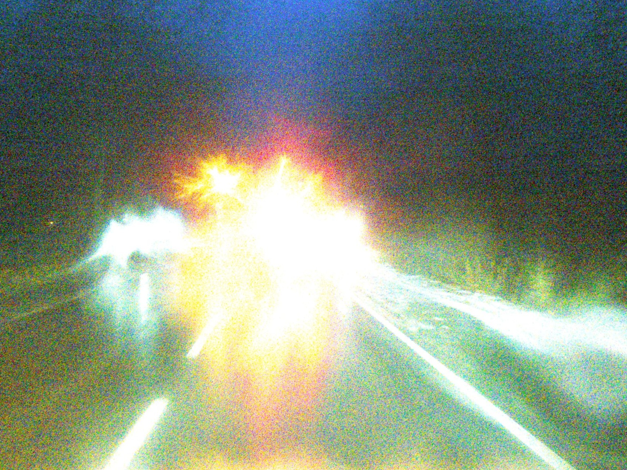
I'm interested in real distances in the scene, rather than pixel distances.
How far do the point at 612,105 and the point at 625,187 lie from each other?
35.4 feet

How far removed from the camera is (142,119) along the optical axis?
34389 mm

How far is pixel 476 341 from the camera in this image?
939cm

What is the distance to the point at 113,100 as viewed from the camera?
28.0 meters

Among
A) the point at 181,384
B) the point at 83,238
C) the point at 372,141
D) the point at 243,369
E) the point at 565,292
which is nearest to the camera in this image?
the point at 181,384

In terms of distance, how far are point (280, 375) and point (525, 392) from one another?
2581 millimetres

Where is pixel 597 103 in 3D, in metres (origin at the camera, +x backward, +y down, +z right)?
(-19.16, -3.68, 8.35)

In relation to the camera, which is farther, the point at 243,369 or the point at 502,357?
the point at 502,357

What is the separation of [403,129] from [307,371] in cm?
1728

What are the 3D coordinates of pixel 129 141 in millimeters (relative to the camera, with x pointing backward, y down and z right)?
(-34496, -4786, -9895)

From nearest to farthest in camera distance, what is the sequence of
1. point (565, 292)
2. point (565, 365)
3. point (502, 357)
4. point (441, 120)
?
point (565, 365) < point (502, 357) < point (565, 292) < point (441, 120)

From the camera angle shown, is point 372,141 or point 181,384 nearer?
point 181,384

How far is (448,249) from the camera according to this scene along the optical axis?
806 inches

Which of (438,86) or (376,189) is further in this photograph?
(376,189)

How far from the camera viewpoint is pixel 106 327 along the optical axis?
2795 centimetres

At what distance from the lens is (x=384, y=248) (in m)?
31.6

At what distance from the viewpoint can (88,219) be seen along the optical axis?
26271 millimetres

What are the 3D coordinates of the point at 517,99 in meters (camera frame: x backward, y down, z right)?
(-18.42, -3.66, 5.79)

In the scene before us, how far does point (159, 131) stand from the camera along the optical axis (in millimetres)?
34651

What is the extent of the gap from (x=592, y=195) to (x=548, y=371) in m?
3.45

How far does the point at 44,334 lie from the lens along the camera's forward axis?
368 inches

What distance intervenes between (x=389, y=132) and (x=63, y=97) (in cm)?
2181

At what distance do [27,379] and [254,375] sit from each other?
2322 mm
